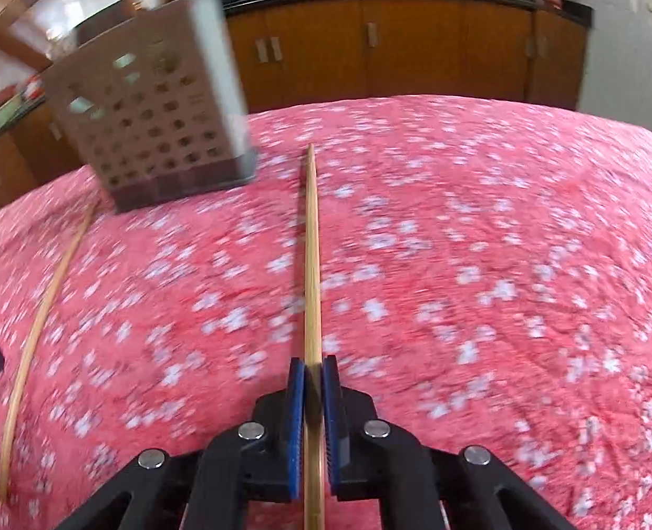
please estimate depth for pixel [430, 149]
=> 235 mm.
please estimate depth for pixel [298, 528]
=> 87 mm.
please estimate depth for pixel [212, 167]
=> 216 mm.
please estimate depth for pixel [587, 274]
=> 140 mm.
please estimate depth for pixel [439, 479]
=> 63 mm.
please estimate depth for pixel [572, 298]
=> 132 mm.
